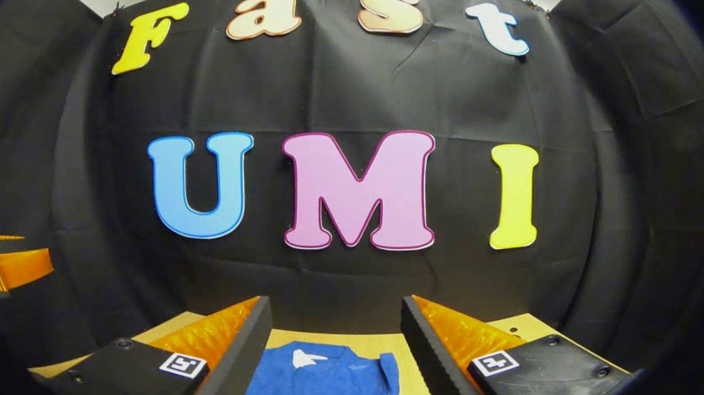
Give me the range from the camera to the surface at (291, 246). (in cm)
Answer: Close to 66.1 cm.
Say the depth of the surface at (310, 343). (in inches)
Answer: It's about 24.1 in away.
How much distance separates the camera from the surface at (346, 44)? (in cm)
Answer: About 62.8 cm from the camera.
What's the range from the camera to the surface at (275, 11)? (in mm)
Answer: The surface at (275, 11) sits about 643 mm away.
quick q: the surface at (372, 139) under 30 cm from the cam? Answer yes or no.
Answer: No
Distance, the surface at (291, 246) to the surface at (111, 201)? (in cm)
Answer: Straight line: 67.0 cm.
